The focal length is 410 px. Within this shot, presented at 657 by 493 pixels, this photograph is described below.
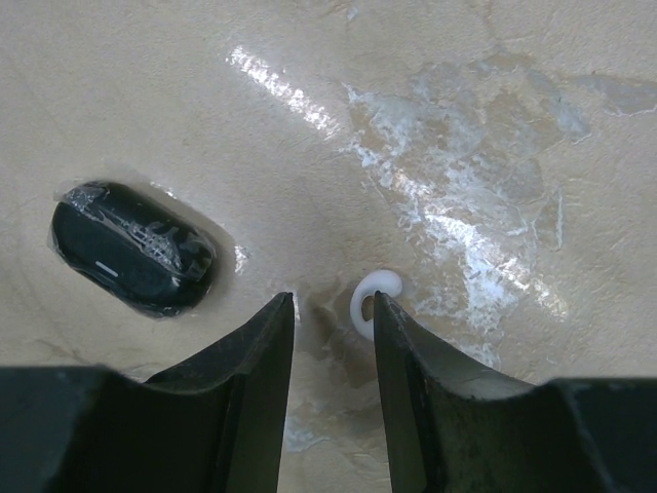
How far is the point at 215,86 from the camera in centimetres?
16.4

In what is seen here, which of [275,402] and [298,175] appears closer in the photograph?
[275,402]

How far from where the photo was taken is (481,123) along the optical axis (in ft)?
0.51

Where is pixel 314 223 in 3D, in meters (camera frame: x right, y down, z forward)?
(-0.009, -0.012, 0.164)

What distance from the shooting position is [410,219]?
0.16 metres

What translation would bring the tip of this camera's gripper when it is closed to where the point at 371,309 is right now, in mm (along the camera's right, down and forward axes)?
(15, 5, 15)

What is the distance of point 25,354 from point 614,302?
0.25 m

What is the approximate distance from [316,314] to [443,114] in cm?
9.4

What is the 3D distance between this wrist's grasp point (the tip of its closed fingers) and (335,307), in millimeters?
17

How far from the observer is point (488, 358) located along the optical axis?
0.530 ft

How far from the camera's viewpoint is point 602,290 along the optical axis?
6.10 inches

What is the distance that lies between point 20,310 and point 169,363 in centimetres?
7.4

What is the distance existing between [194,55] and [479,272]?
14.5 centimetres

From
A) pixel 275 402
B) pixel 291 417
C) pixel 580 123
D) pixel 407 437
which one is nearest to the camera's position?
pixel 407 437

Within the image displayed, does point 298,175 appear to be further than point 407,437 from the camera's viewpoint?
Yes

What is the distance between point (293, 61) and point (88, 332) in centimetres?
14.6

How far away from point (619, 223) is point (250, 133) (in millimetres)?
148

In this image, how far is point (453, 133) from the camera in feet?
0.51

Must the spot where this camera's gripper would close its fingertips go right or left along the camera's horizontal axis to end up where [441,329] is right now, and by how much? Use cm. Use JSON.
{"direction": "right", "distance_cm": 4.4}

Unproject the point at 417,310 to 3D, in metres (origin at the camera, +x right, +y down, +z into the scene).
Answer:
(0.032, 0.023, 0.163)

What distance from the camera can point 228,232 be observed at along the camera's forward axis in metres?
0.17

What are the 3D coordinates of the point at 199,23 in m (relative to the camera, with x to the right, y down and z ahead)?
(-0.056, -0.093, 0.162)

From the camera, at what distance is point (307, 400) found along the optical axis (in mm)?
170

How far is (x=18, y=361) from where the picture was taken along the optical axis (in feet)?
0.60

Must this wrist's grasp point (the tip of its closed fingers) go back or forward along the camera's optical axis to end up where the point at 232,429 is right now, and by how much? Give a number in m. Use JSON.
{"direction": "back", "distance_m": 0.087}

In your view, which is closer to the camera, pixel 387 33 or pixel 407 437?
pixel 407 437

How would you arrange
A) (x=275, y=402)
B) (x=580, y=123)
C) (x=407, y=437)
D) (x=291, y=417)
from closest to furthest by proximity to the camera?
(x=407, y=437) → (x=275, y=402) → (x=580, y=123) → (x=291, y=417)
